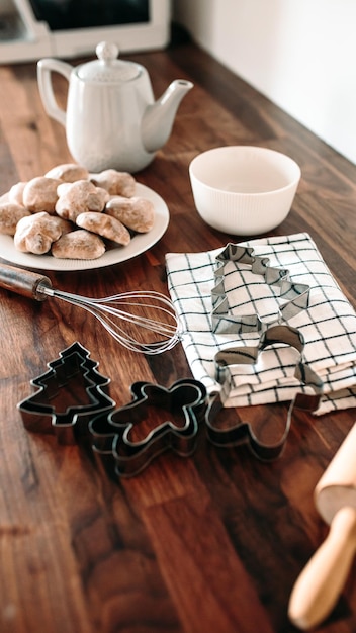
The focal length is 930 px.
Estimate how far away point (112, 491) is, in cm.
80.3
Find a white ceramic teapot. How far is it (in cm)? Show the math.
Position in the image: (110, 111)
Edge pixels: (37, 71), (167, 140)
Size in the image = √((167 − 37)² + (140 − 71)²) = 147 px
Actual size ≈ 17.7 cm
Distance = focal length × actual size ÷ size in the image = 930 × 17.7 ÷ 147 = 112.0 cm
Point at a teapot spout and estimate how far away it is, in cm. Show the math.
Position in the image: (163, 115)
Edge pixels: (146, 150), (182, 79)
Size in the image = √((182 − 146)² + (150 − 79)²) = 80 px
Actual size ≈ 9.7 cm
Distance = focal length × actual size ÷ size in the image = 930 × 9.7 ÷ 80 = 112.8 cm
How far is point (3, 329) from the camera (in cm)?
93.8
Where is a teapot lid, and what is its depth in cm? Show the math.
Position in the image: (108, 66)
Edge pixels: (81, 66), (140, 67)
Size in the image = √((140 − 81)² + (67 − 66)²) = 59 px
Actual size ≈ 6.9 cm
Distance = focal length × actual size ÷ size in the image = 930 × 6.9 ÷ 59 = 108.8 cm
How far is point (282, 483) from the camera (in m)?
0.810
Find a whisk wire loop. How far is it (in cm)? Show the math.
Position in the image: (129, 317)
Edge pixels: (37, 287), (180, 333)
Size in the image = √((180 − 37)² + (333 − 287)²) = 150 px
Actual size ≈ 15.4 cm
Distance = focal length × actual size ÷ size in the image = 930 × 15.4 ÷ 150 = 95.5 cm
